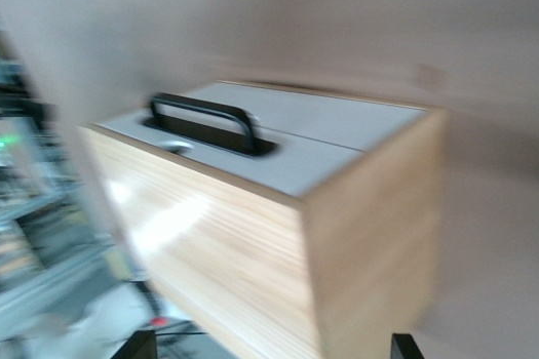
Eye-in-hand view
vertical gripper-frame offset to the top drawer at 231,164?
Options: up by 67 millimetres | down by 67 millimetres
Answer:
up by 67 millimetres
To get my fingers lined up with the top drawer at 231,164, which way and how far do I move sideways?
Options: right by 46 millimetres | left by 46 millimetres
Answer:
left by 46 millimetres
What's the depth of the top drawer at 231,164 in this frame?
Options: 748 millimetres | 487 millimetres | 317 millimetres | 1149 millimetres
Answer:
317 millimetres
